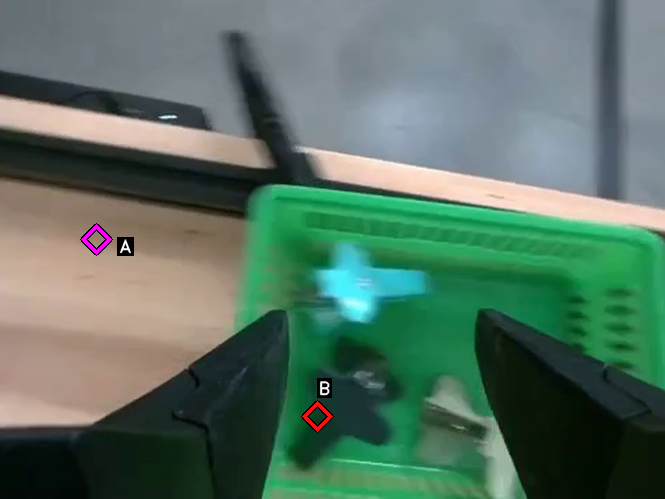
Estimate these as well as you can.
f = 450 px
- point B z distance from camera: 7.4 inches.
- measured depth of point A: 8.6 inches.
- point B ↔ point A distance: 5.3 inches.
